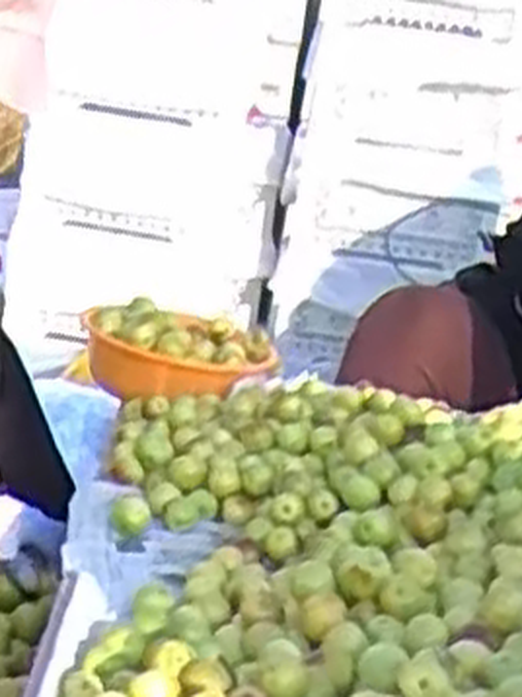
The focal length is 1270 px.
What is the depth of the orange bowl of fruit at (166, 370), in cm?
168.6
